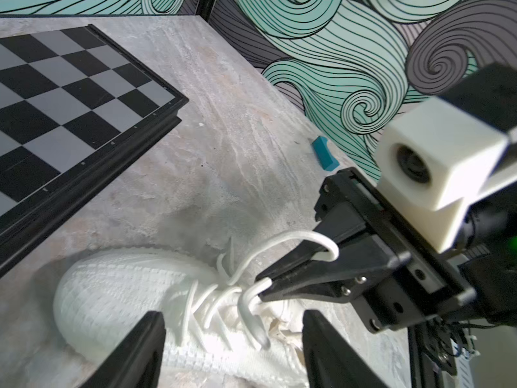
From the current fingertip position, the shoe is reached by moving 8 millimeters right, 72 millimeters down and 35 millimeters forward.
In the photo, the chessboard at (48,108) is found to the left of the gripper.
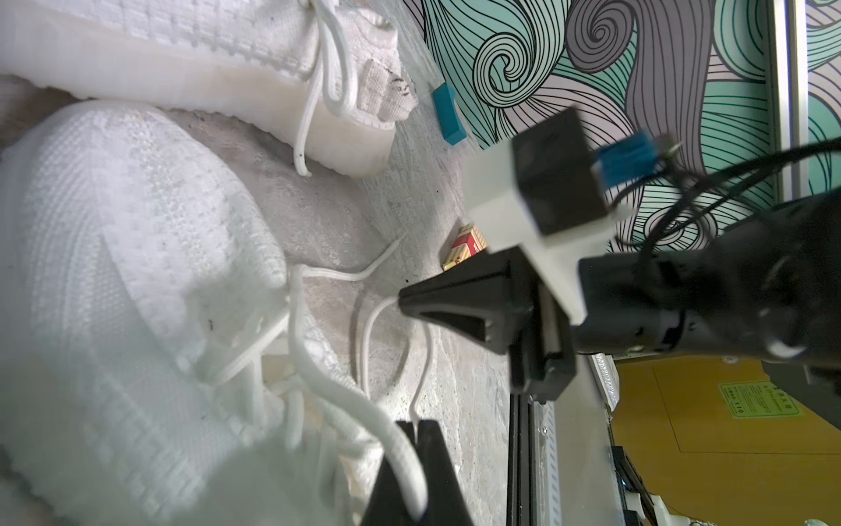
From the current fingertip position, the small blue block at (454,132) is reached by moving 56 millimeters right, 60 millimeters up and 393 millimeters forward.
